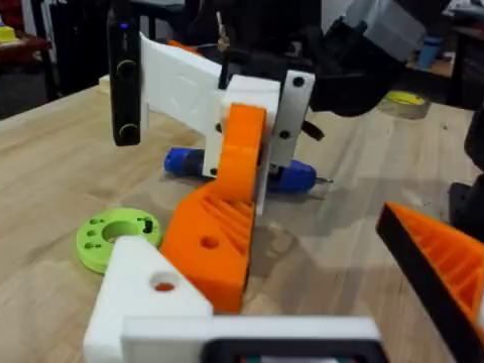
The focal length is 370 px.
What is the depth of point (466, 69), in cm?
146.4
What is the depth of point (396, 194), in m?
0.519
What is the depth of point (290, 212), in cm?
46.7
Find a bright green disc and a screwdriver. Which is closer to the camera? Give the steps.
Bright green disc: at (114, 223), depth ≈ 40.0 cm
Screwdriver: at (292, 179), depth ≈ 47.5 cm
Comparison: 40.0 < 47.5
Answer: bright green disc
